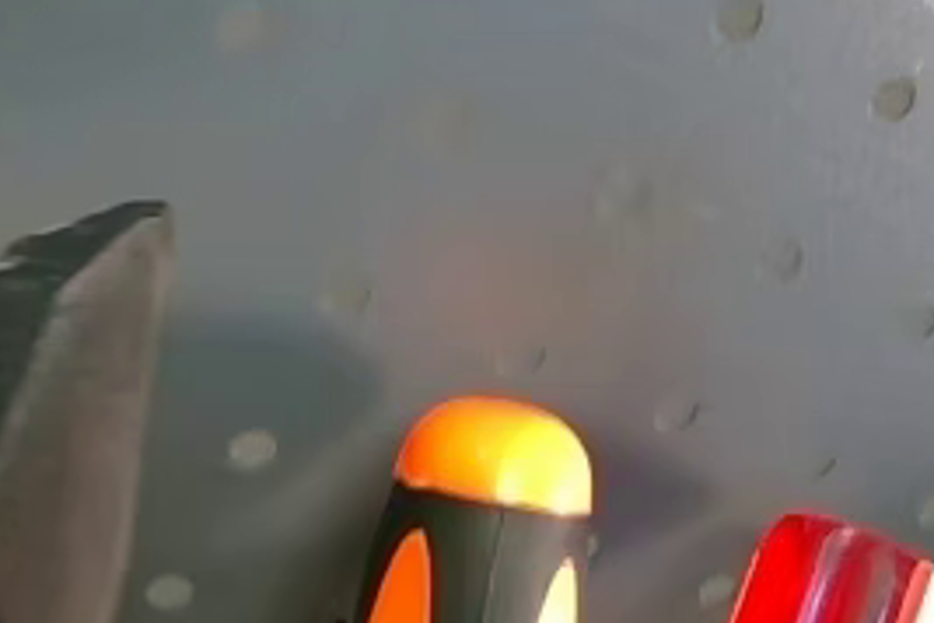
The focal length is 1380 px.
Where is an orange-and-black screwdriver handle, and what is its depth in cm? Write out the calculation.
Pixel: (477, 533)
Edge pixels: (373, 550), (578, 608)
Size in the image = √((578 − 373)² + (608 − 550)²) = 213 px
Actual size ≈ 2.6 cm
Depth = focal length × actual size / size in the image = 1380 × 2.6 / 213 = 16.8 cm
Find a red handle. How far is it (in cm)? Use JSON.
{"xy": [827, 617], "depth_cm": 15.4}
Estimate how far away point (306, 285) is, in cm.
16.1
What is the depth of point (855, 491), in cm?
19.6
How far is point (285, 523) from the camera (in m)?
0.176
